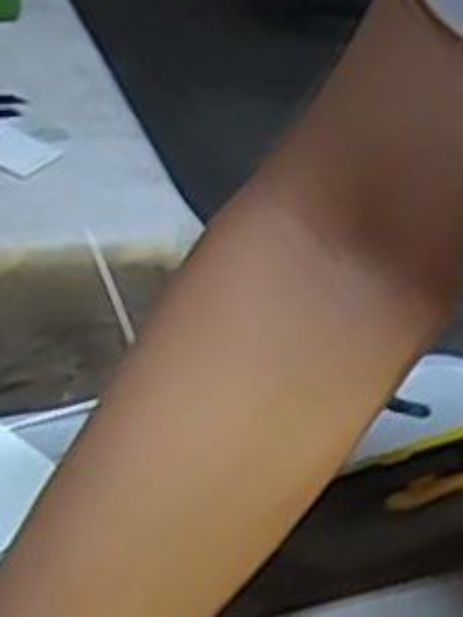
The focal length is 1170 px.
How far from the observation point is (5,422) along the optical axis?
1.939 feet

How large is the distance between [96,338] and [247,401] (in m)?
0.423

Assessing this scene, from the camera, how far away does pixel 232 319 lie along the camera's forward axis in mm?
355

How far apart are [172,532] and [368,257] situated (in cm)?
10.1

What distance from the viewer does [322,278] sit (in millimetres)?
356

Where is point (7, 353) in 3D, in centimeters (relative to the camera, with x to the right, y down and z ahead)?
(-14.4, 2.9, 74.2)

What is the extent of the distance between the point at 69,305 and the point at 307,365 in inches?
15.96

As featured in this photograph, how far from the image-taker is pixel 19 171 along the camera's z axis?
78.7cm

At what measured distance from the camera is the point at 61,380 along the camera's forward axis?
77.4cm

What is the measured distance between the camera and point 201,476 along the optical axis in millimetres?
356

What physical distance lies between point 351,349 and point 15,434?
264 mm

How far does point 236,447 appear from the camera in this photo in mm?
359

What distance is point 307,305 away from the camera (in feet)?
1.172

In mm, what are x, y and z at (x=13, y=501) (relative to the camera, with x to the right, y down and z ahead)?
(-102, 90, 545)

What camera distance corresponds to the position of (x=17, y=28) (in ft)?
3.230

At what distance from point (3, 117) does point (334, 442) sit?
52.3 cm

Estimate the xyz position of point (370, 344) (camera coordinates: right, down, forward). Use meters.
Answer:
(0.042, 0.011, 0.370)
